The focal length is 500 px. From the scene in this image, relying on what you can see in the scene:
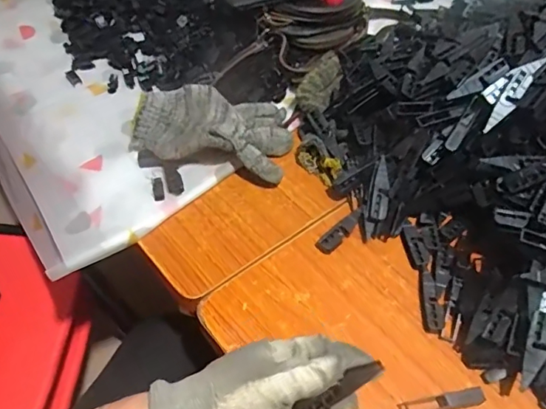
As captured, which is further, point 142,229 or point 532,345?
point 142,229

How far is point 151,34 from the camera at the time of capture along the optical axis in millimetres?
713

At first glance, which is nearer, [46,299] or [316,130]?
[316,130]

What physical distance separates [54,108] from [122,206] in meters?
0.180

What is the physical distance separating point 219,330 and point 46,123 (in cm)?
33.4

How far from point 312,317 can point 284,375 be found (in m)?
0.144

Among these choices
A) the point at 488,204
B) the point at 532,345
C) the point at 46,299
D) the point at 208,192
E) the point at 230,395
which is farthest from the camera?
the point at 46,299

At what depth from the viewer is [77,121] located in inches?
23.57

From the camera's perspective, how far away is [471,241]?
1.710 ft

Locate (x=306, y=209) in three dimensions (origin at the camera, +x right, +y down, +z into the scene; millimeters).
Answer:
(36, 6, 536)

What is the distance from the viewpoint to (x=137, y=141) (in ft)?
1.850

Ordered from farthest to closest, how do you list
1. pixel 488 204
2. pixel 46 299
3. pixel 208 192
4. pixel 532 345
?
pixel 46 299
pixel 208 192
pixel 488 204
pixel 532 345

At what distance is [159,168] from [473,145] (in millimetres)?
324

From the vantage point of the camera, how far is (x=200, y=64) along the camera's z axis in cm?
64.6

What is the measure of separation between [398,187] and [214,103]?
0.733 feet

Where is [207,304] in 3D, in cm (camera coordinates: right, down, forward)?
(-6.1, 9.3, 46.0)

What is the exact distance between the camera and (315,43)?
67.2 cm

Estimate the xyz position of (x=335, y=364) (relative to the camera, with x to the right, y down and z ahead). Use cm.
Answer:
(4.4, 11.2, 34.6)

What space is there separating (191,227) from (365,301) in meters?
0.189

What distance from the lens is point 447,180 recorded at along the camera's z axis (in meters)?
0.512

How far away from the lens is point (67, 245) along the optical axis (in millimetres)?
503

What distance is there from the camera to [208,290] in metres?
0.470

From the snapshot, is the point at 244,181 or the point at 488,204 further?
the point at 244,181
